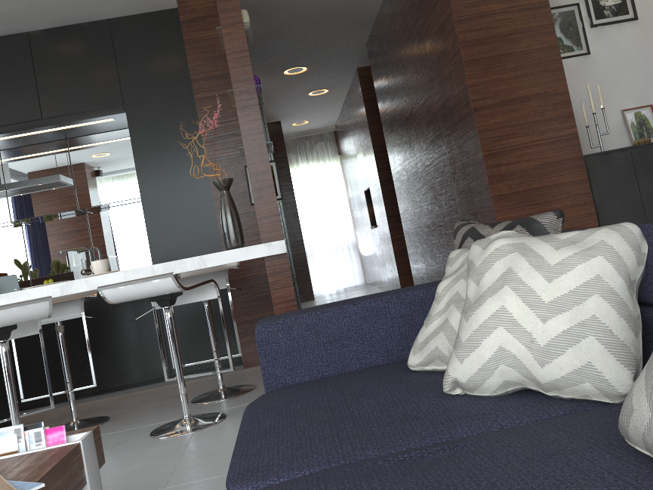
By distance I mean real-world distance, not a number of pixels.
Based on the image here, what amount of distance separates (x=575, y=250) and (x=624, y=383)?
0.29 meters

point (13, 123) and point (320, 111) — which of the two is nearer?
point (13, 123)

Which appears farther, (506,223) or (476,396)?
(506,223)

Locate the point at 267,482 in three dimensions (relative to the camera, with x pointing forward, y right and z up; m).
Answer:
(1.25, -0.11, -0.43)

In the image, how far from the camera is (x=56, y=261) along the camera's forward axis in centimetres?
521

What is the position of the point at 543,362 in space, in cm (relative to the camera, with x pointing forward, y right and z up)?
(132, 42, -23)

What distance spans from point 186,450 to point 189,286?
69cm

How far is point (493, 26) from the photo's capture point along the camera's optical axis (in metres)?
3.60

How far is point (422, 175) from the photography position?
5.11 m

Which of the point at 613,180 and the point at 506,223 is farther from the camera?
the point at 613,180

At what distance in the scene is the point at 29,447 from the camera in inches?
66.6

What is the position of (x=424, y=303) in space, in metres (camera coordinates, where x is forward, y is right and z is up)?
(2.11, 0.31, -0.18)

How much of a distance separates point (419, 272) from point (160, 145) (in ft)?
8.56

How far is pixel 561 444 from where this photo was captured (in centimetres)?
107

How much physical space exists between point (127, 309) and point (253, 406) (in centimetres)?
296

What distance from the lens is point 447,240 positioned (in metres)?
4.75

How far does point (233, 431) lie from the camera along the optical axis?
288 cm

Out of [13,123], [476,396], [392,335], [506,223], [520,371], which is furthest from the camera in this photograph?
[13,123]

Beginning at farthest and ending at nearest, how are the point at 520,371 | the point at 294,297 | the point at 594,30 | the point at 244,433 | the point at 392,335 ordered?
the point at 594,30
the point at 294,297
the point at 392,335
the point at 244,433
the point at 520,371

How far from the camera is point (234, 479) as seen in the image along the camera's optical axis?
1290 mm

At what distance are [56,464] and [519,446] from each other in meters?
0.99

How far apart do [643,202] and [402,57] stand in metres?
2.11

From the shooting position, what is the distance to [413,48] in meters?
4.60
